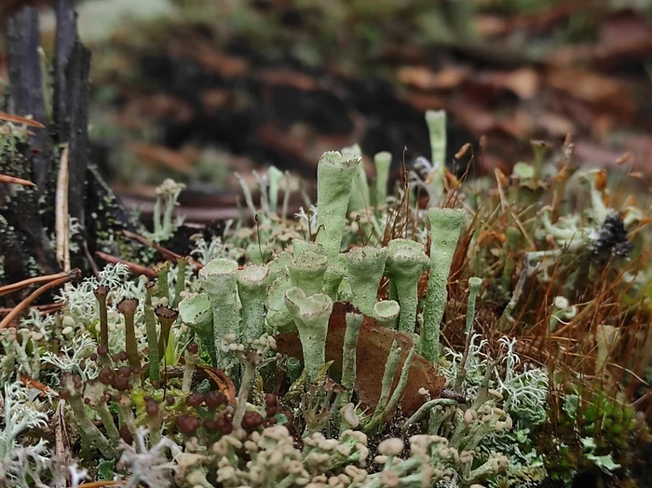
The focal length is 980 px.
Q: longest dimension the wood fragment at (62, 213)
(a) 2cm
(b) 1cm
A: (a)
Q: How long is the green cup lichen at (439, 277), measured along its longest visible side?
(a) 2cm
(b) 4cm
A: (a)
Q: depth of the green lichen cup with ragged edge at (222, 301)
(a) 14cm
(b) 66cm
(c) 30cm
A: (a)
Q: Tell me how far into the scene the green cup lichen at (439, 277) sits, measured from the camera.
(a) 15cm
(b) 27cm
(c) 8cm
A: (a)
